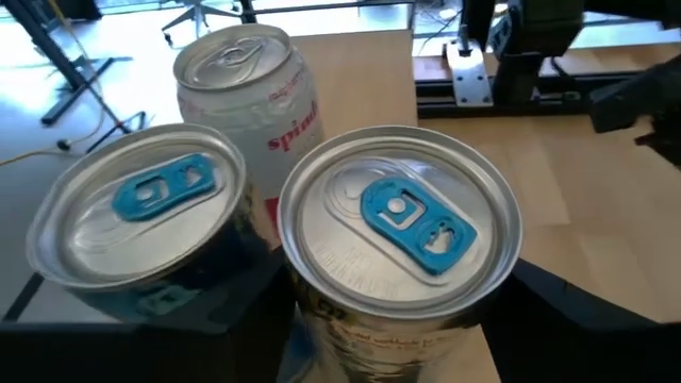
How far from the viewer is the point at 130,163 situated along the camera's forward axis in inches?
3.53

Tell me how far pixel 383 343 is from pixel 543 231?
1.179 feet

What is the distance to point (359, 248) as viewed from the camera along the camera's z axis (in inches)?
3.18

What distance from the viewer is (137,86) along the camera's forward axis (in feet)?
7.125

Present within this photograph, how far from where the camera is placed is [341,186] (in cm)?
9.1

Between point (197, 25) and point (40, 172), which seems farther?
point (197, 25)

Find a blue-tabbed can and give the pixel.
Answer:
(399, 250)

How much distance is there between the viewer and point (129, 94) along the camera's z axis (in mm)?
2127

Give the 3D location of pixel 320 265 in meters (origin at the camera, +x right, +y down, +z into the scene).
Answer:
(-0.005, 0.016, 0.079)

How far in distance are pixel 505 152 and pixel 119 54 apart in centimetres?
290.3

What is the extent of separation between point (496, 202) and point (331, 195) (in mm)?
41

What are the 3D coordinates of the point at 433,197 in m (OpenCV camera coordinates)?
(0.023, 0.001, 0.088)

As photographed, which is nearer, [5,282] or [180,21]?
[5,282]

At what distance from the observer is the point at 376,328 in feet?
0.250

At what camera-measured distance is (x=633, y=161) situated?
421 millimetres

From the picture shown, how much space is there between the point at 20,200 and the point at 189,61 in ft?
7.089

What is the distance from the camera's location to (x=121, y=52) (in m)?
2.499

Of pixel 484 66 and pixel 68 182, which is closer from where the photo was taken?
pixel 68 182
